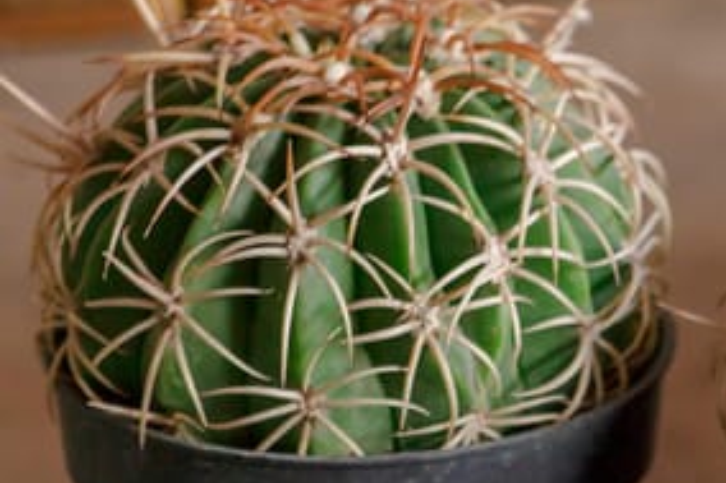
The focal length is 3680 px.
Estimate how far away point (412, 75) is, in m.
0.527
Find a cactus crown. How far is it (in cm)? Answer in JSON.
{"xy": [354, 218], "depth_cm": 51.4}
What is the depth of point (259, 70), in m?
0.529
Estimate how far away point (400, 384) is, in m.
0.520
